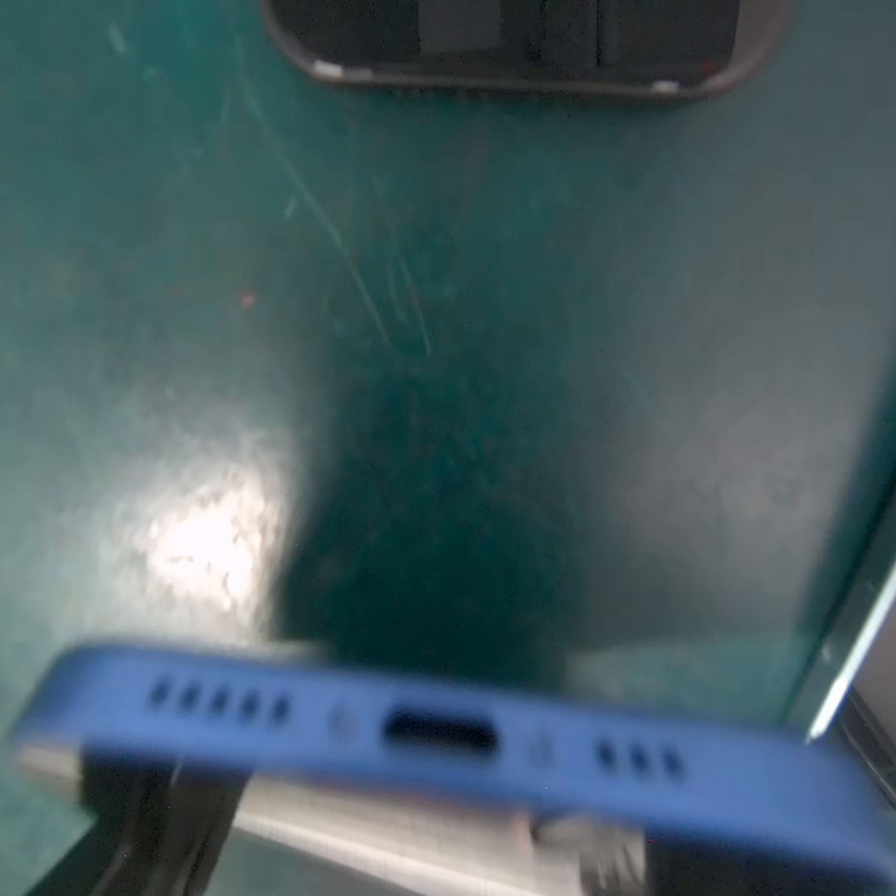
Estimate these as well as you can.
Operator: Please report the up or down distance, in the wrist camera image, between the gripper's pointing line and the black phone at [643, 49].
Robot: 10.4 centimeters up
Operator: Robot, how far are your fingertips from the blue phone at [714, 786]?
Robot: Around 5.2 centimeters
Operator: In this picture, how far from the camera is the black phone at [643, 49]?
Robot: Around 7.6 centimeters
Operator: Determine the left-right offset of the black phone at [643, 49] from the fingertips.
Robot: 3.5 centimeters to the right
